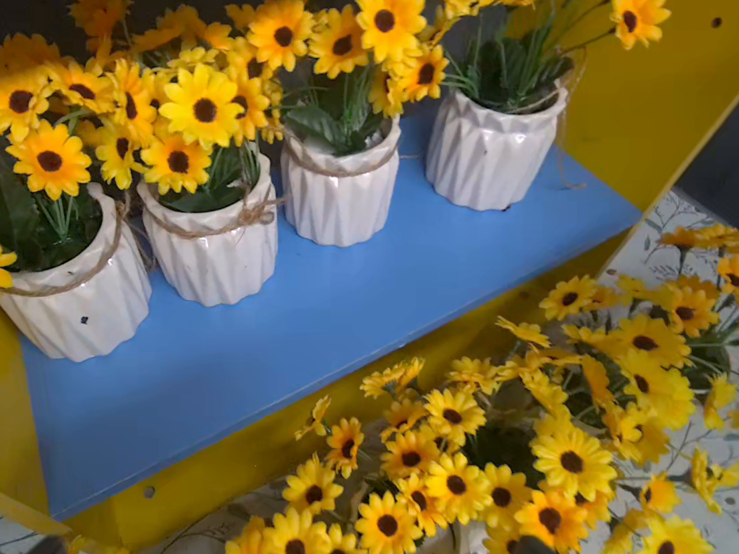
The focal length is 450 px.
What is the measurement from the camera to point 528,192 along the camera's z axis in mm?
425

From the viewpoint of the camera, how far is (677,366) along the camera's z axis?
0.324 meters

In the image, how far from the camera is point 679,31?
0.366 m

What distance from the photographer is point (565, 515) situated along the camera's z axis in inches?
10.54

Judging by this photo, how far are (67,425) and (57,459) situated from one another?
0.064ft

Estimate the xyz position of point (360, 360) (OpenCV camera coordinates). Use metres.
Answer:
(-0.009, 0.053, 0.305)

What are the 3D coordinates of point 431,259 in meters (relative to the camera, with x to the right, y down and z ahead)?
(0.043, -0.012, 0.366)

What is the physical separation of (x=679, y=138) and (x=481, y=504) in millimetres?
296

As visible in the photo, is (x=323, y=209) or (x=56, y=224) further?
(x=323, y=209)

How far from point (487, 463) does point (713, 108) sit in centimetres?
27.7

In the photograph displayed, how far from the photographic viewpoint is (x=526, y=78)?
35.8cm

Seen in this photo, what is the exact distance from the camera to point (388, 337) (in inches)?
12.53

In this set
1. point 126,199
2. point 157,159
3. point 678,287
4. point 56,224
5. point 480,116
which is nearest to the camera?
point 157,159

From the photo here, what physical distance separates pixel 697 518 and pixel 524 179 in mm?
303

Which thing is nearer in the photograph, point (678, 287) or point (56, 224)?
point (56, 224)

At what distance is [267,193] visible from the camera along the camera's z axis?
288 mm

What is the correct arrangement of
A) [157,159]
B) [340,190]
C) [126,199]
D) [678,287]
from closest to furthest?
[157,159]
[126,199]
[340,190]
[678,287]

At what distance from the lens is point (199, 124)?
21.3 cm

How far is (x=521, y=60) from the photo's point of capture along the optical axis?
1.176 ft

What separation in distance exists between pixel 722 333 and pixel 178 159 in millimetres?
409

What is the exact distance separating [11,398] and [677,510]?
517 millimetres

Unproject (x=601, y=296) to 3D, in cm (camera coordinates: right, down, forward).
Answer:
(15.8, 1.4, 35.6)

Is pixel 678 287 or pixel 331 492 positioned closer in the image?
pixel 331 492
